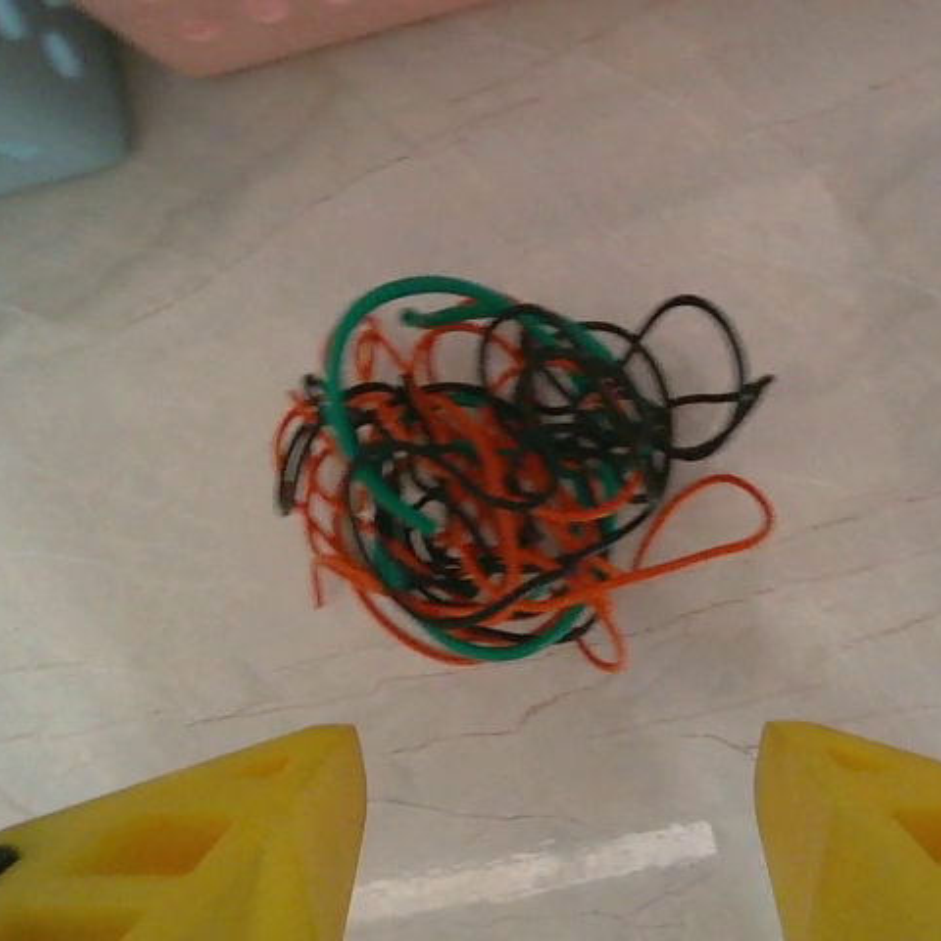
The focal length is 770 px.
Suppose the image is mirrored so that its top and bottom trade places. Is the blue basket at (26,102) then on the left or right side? Left.
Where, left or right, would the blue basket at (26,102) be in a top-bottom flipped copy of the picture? Left.
